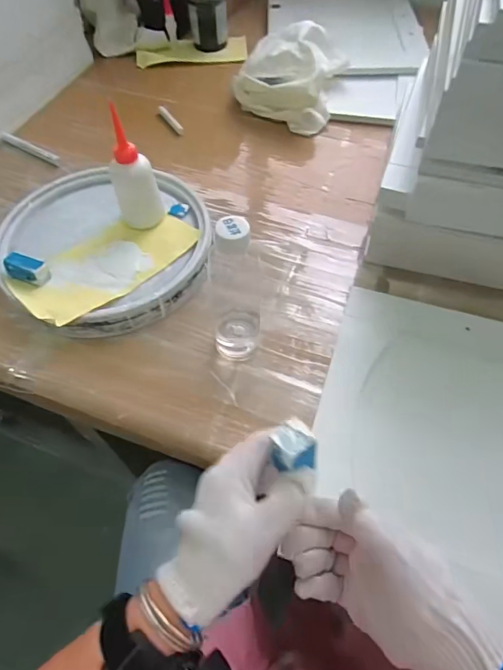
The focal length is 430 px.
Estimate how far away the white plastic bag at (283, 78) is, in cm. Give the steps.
Opposite edges: (315, 22), (271, 119)
Actual size ≈ 19.9 cm
Size in pixels = √((315 - 271)² + (119 - 22)²) = 107 px
Depth = focal length × actual size / size in pixels = 430 × 19.9 / 107 = 80.0 cm
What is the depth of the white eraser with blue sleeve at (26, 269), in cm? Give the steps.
Opposite edges: (3, 262), (50, 277)
Actual size ≈ 6.4 cm
Size in pixels = √((50 - 3)² + (277 - 262)²) = 49 px
Depth = focal length × actual size / size in pixels = 430 × 6.4 / 49 = 56.2 cm
